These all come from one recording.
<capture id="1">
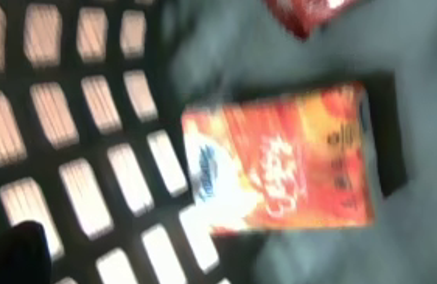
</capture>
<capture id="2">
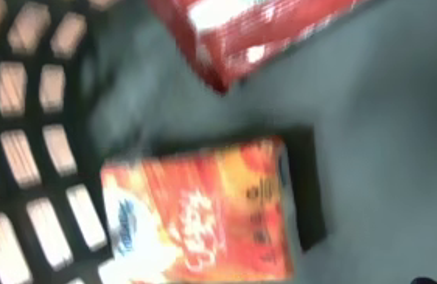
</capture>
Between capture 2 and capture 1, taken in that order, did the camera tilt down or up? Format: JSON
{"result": "down"}
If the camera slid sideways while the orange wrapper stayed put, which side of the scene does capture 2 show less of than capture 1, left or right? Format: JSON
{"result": "left"}
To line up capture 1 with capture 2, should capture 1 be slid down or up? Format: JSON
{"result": "down"}
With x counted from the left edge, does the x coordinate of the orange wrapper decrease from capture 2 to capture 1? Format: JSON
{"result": "no"}
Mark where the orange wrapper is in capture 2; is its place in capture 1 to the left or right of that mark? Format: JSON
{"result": "right"}
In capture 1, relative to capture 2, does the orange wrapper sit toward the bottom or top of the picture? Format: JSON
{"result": "top"}
